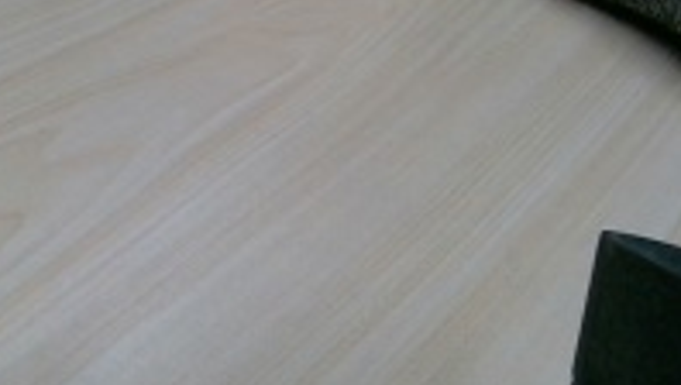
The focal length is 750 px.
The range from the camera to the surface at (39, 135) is 8.3 inches.
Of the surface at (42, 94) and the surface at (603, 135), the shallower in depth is the surface at (42, 94).
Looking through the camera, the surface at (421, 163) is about 9.2 inches away.
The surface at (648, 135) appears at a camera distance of 10.5 inches.
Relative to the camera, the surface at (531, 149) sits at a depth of 9.8 inches.
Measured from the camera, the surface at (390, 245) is 8.1 inches away.
